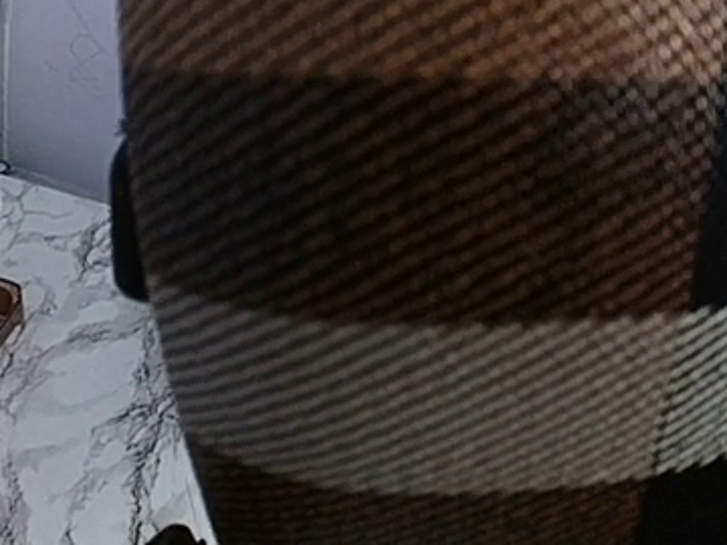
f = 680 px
(1) how far away is the spot at [75, 273] from the camera in this shot
Give it in cm.
Solution: 66.0
(2) What's the as-the-crow-flies distance from the spot at [67, 174] to the spot at [594, 221], in cm?
Solution: 91.0
(3) Calculate the distance from the spot at [73, 398] to the spot at [75, 273]. Give it in cm.
Solution: 17.0
